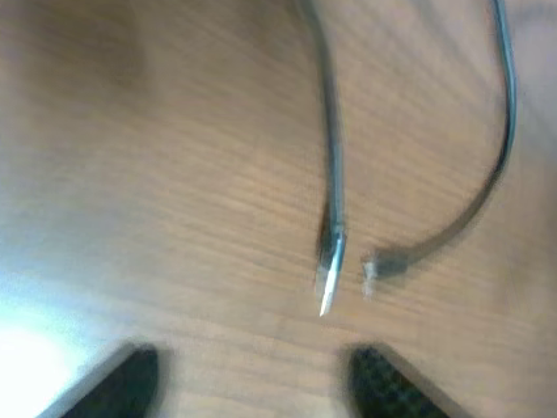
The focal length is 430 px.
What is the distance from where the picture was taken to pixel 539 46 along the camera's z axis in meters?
0.258

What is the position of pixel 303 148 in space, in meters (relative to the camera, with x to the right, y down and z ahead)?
(0.011, -0.027, 0.192)

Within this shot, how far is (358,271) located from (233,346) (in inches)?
3.02

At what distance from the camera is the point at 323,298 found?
0.726 feet

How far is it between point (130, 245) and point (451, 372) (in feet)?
0.809

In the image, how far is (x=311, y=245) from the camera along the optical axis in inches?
8.21

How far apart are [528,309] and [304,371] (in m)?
0.204

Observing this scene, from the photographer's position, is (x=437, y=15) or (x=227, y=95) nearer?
(x=227, y=95)

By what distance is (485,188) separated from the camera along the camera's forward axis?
26.6 centimetres

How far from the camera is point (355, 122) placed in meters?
0.204

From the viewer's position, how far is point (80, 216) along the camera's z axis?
0.151 m

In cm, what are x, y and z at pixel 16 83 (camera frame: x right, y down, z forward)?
(-8.4, -4.0, 13.1)

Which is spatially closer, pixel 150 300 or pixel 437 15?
pixel 150 300

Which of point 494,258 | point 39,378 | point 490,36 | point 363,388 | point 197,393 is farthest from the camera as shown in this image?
point 494,258

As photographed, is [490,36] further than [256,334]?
Yes

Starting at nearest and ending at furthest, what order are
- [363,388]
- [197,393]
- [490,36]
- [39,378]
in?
[363,388] → [39,378] → [197,393] → [490,36]

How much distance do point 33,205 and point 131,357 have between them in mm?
89

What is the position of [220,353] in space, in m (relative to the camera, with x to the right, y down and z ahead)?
(-0.027, 0.068, 0.198)

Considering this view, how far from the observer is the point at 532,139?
278 mm

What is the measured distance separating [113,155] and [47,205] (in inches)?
1.13

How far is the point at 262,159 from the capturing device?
184 mm

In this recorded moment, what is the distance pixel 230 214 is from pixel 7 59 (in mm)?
97

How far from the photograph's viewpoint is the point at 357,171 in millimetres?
212
